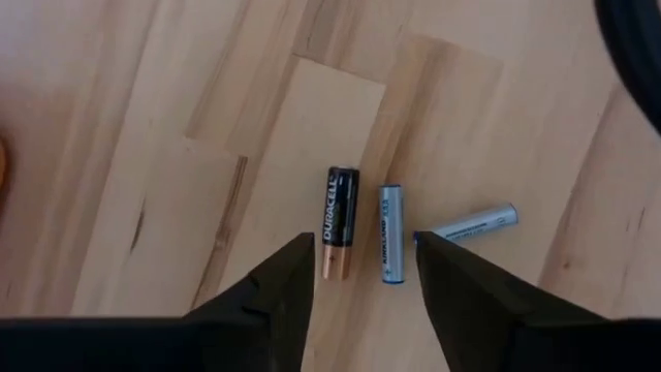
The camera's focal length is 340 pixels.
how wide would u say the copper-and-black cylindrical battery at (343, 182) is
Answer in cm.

1.3 cm, roughly.

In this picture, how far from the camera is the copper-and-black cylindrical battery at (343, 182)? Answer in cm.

It's roughly 13.9 cm from the lens.

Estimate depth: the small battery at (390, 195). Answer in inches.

5.6 in from the camera.

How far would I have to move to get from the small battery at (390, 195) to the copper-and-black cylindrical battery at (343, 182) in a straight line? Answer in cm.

Estimated: 2.1 cm.

